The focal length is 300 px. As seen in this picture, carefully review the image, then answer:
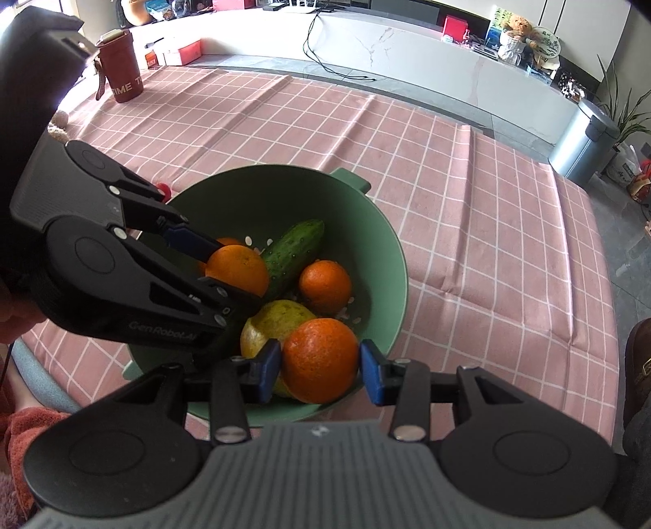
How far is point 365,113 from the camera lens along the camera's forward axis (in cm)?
42.1

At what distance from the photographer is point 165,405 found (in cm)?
6.3

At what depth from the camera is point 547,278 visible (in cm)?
28.6

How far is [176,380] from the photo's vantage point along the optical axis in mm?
77

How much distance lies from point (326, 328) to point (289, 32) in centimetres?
178.1

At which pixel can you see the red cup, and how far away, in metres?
(121, 69), 0.401 metres

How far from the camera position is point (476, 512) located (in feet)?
0.107

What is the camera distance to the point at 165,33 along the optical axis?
1400 mm

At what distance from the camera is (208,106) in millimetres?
427

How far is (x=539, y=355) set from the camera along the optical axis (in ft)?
0.773

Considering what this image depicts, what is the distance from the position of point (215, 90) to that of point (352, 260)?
44.2cm

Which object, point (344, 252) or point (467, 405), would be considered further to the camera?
point (344, 252)

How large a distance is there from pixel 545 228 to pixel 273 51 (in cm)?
173.3

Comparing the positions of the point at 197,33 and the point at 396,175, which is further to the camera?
the point at 197,33

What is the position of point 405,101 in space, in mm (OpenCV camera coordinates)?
(394, -798, 1215)

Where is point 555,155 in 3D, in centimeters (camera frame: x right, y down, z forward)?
(111.4, -56.5, 104.8)

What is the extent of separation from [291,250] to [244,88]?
1.323 ft

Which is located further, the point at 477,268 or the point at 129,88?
the point at 129,88
